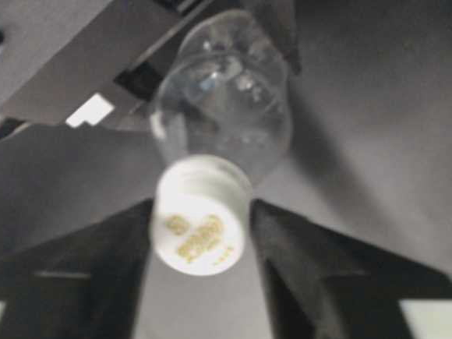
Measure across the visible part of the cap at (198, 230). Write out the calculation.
Real size ≈ 4.1 cm
Endpoints: (193, 274), (207, 155)
Apparent size = √((207 − 193)² + (274 − 155)²) = 120 px
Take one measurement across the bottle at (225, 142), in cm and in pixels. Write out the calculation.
Real size ≈ 6.0 cm
Endpoints: (157, 142), (289, 142)
Apparent size = 289 − 157 = 132 px
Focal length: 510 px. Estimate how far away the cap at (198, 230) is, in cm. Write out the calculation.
Distance from the camera = focal length × real size / apparent size = 510 × 4.1 / 120 = 17.4 cm
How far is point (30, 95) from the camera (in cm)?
15.0
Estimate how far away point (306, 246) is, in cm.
10.4
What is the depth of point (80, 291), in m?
0.088
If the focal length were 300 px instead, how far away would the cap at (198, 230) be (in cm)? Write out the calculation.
Distance from the camera = focal length × real size / apparent size = 300 × 4.1 / 120 = 10.2 cm
